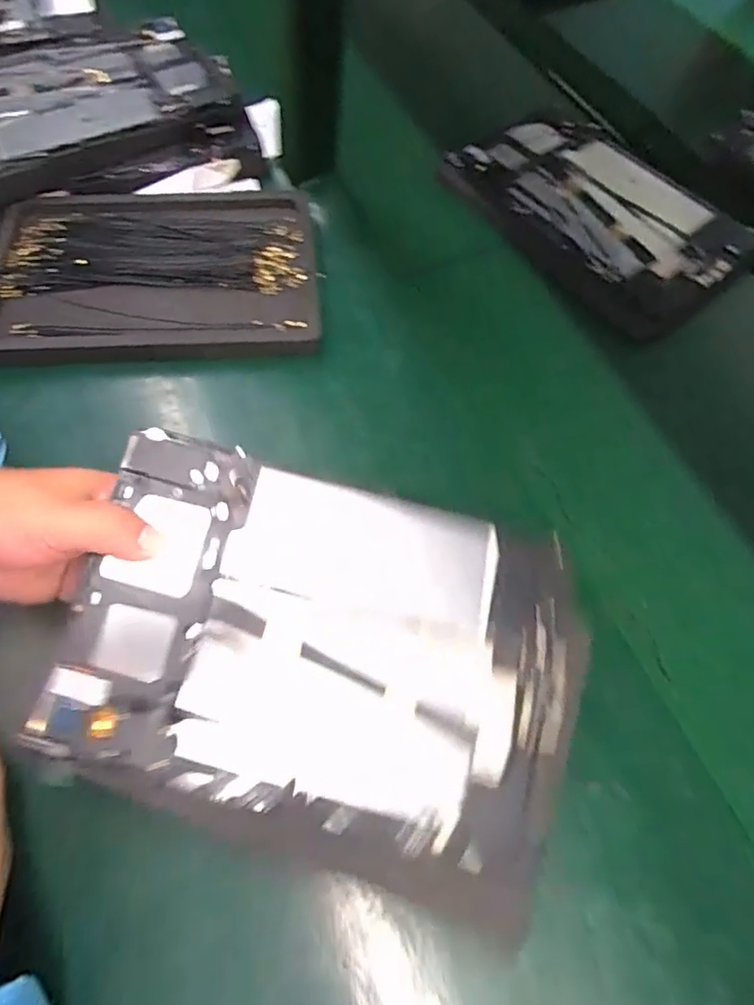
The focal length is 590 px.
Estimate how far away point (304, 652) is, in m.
0.276
